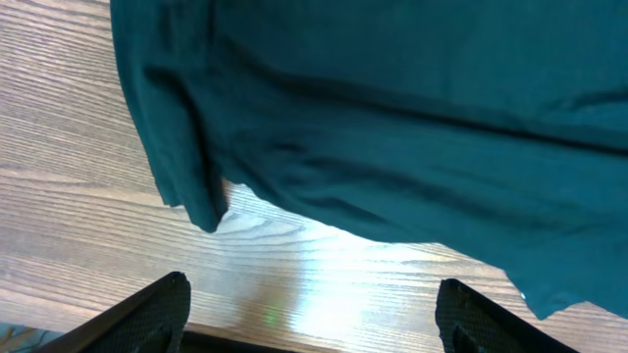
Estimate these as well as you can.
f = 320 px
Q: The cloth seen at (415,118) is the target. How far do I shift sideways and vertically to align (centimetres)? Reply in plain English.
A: Just 7 cm right and 1 cm up.
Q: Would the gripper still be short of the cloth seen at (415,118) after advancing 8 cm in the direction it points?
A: Yes
